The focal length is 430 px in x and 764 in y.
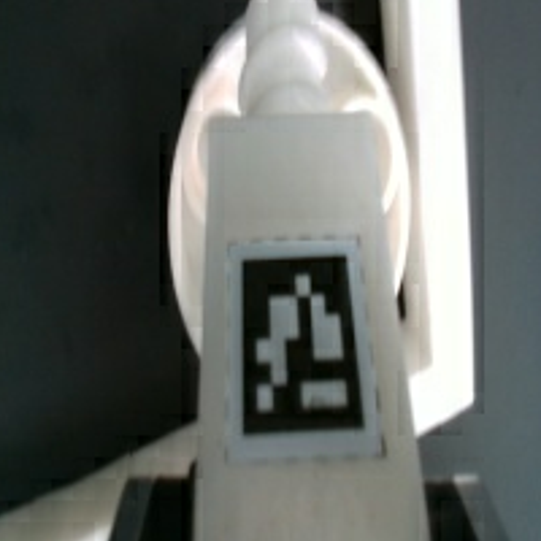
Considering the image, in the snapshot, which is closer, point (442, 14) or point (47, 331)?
point (442, 14)

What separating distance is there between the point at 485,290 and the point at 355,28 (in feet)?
0.354

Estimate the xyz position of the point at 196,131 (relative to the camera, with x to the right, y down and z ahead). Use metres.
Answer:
(-0.029, -0.030, 0.165)

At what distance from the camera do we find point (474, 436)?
249mm

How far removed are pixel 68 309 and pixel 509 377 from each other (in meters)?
0.235

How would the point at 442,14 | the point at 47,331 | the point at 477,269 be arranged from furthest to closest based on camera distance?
1. the point at 477,269
2. the point at 47,331
3. the point at 442,14

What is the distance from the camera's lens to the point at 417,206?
0.187 m

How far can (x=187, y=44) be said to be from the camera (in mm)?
185

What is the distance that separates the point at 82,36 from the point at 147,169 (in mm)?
40

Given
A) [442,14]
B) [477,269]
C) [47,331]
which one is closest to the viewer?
[442,14]

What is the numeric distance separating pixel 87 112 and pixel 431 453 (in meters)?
0.207

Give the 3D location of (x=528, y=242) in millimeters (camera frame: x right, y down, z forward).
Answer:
(136, -8, 226)

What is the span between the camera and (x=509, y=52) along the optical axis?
20.4 cm

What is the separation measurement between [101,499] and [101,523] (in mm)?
11

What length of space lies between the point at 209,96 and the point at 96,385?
0.347 ft

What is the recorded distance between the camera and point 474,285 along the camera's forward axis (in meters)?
0.227

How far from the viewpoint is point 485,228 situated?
0.221 meters

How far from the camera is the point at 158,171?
19.5cm

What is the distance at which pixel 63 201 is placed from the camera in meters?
0.192

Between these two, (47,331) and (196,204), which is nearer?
(196,204)

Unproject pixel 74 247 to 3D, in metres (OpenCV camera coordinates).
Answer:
(-0.090, -0.006, 0.197)

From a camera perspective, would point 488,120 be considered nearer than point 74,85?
No

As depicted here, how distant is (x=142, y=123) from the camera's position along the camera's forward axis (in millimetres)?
190
